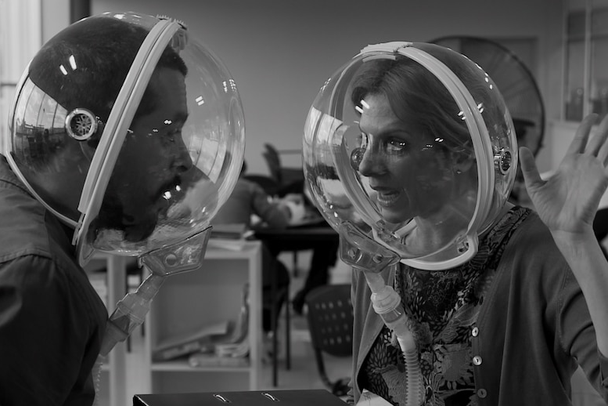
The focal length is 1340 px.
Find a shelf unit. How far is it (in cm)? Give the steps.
Location: (184, 317)
Opposite edges: (101, 403), (260, 260)
Apparent size = √((260 - 101)² + (403 - 260)²) = 214 px
True size ≈ 75.5 cm
Distance from the camera = focal length · true size / apparent size = 1340 · 75.5 / 214 = 472.8 cm
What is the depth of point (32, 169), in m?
2.46
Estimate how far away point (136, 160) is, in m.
2.42
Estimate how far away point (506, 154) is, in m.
2.54
